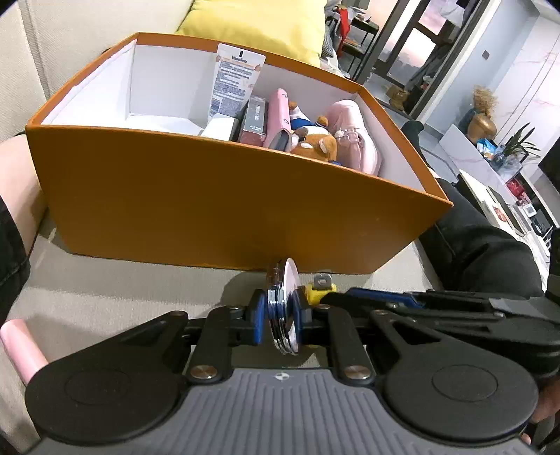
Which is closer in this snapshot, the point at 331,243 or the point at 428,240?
the point at 331,243

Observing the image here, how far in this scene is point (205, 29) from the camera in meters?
0.548

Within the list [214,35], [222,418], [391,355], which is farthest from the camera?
[214,35]

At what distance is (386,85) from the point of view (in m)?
2.923

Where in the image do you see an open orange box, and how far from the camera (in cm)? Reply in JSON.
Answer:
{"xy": [227, 210], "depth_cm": 15.7}

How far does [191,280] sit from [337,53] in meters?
1.852

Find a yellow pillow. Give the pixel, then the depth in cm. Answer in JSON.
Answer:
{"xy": [258, 25], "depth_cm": 57.6}

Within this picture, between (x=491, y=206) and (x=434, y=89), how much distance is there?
2.289m

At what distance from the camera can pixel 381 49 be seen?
185.0 cm

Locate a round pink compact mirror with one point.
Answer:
(284,308)

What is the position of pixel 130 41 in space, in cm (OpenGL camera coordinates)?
(-15.8, 19.7, -17.6)

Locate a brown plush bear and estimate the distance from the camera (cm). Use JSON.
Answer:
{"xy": [315, 139], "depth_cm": 26.7}

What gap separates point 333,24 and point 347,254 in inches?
68.97

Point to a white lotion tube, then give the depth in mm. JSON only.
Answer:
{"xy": [232, 82], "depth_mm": 264}

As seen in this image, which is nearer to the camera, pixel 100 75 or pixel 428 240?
pixel 100 75

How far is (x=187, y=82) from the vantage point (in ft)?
0.869

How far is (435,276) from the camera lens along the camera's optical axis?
325 mm

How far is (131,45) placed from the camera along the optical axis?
0.601 feet

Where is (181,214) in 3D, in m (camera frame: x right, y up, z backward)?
(-0.063, 0.012, -0.153)

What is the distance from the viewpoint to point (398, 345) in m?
0.065

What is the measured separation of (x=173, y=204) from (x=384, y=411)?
5.71 inches

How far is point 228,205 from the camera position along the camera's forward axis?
0.153 metres

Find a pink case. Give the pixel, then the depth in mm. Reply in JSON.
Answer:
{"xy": [279, 117], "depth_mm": 244}
